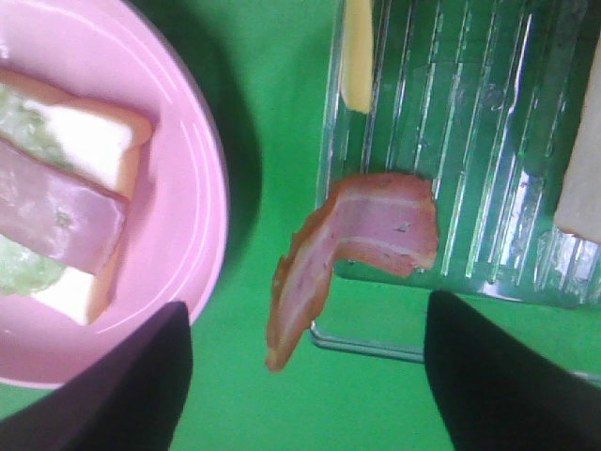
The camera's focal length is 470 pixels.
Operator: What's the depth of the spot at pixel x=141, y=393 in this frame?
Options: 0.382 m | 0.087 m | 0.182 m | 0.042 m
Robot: 0.087 m
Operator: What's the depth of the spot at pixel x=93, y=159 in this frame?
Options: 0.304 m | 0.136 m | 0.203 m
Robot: 0.203 m
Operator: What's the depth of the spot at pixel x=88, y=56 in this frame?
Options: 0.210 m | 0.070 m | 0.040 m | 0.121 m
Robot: 0.210 m
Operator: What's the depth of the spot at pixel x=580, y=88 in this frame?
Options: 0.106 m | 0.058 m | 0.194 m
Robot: 0.194 m
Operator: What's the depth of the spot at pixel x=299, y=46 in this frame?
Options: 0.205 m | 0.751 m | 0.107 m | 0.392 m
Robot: 0.205 m
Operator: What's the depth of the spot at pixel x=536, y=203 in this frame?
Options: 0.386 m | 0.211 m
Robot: 0.211 m
